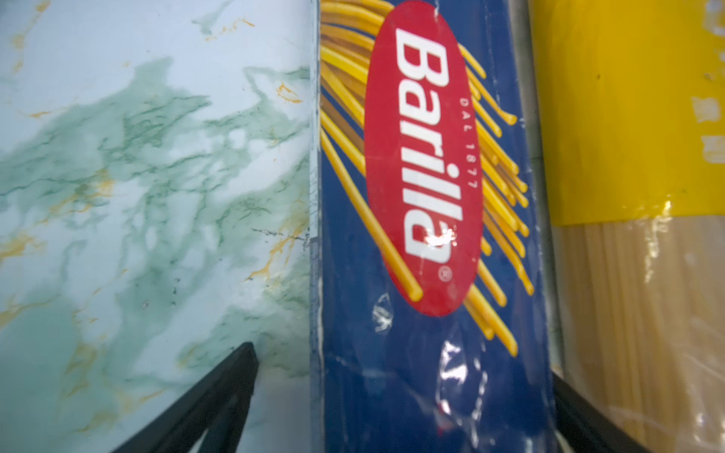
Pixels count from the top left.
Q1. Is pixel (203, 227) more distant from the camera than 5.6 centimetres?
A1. yes

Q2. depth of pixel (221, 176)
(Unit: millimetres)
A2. 108 millimetres

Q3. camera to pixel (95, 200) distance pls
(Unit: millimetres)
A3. 105 millimetres

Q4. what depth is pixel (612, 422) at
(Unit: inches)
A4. 2.4 inches

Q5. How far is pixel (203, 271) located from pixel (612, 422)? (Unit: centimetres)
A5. 13.6 centimetres

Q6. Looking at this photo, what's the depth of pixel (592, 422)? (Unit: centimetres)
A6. 6.0 centimetres

